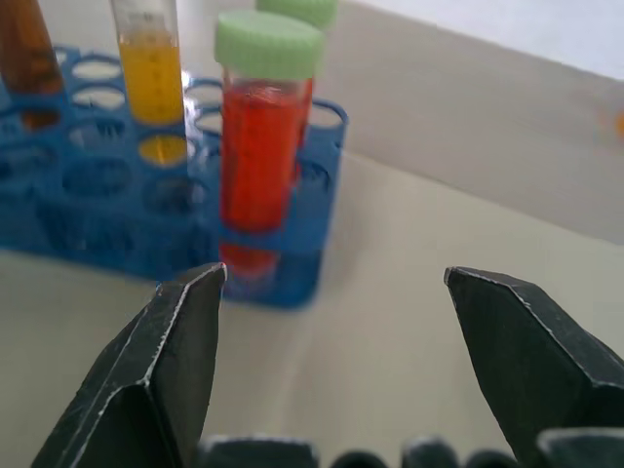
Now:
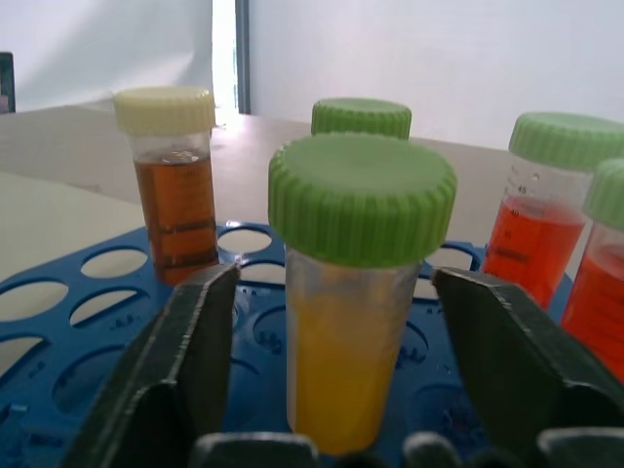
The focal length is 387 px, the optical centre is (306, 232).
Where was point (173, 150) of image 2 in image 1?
out of view
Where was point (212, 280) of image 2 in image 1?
on the gripper
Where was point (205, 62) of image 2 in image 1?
out of view
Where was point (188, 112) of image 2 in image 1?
out of view
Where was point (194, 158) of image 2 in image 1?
out of view
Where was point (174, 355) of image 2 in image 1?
on the gripper
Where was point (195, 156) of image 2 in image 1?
out of view
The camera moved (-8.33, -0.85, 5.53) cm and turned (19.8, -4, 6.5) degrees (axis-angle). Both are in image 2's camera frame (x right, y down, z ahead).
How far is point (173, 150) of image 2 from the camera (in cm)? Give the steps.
In image 1: out of view, so can't triangulate
Depth by eye ≈ 14.2 cm
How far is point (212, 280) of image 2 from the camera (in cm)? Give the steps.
In image 1: it moves with the camera, so can't triangulate
Depth by eye ≈ 8.3 cm
